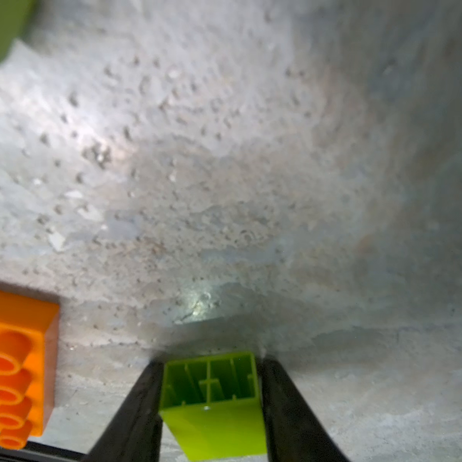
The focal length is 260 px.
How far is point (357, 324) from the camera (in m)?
0.08
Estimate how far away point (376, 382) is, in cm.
10.2
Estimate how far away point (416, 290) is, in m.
0.08
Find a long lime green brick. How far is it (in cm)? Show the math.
Position in the image: (210, 400)
Edge pixels: (159, 413), (260, 402)
Size in the image = √((260 − 159)² + (413 − 402)²) = 102 px
Actual size ≈ 3.1 cm
Depth = focal length × actual size / size in the image = 260 × 3.1 / 102 = 7.9 cm
